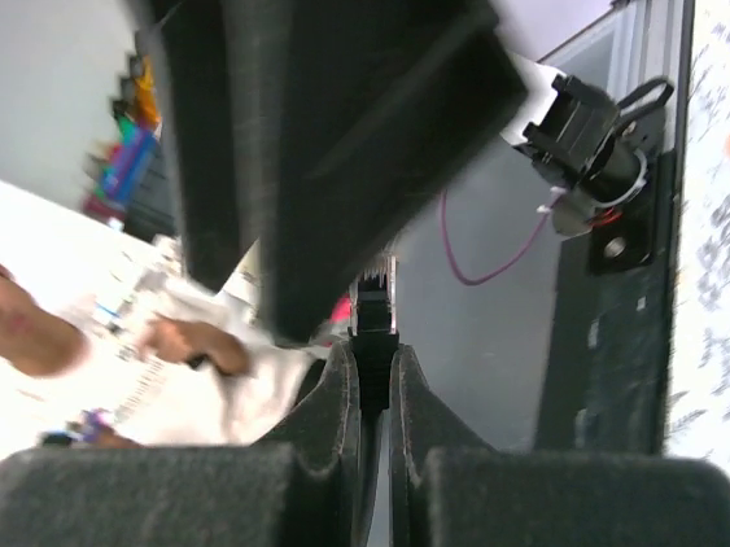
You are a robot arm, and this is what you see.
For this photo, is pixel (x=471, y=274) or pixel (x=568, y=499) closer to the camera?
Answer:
pixel (x=568, y=499)
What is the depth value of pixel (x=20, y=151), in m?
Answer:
2.265 m
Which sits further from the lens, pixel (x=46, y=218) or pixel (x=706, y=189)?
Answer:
pixel (x=46, y=218)
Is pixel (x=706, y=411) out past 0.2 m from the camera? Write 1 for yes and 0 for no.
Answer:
1
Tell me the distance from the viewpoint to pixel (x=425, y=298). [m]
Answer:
0.783 m
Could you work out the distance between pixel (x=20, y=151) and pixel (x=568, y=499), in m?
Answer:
2.752 m
